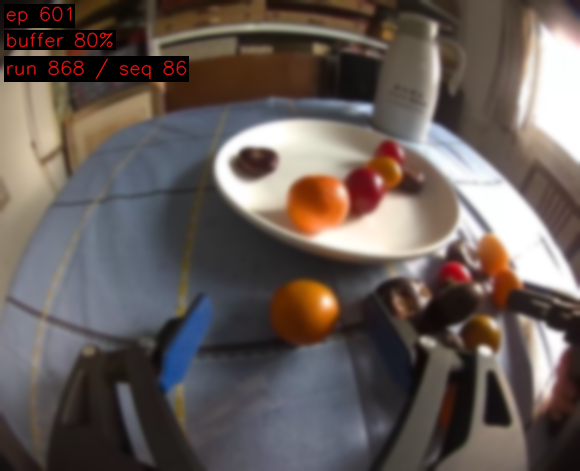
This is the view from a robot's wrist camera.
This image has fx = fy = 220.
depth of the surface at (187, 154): 28.4 centimetres.
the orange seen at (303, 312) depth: 10.6 centimetres.
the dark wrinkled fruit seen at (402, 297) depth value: 12.5 centimetres.
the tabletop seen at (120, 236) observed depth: 17.4 centimetres.
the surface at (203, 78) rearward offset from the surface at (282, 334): 71.1 centimetres.
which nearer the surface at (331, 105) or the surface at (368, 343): The surface at (368, 343).
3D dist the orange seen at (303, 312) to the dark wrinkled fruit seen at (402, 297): 6.8 centimetres.
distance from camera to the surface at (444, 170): 30.8 centimetres.
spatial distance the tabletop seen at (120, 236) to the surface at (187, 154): 16.4 centimetres.
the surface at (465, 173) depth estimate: 31.8 centimetres.
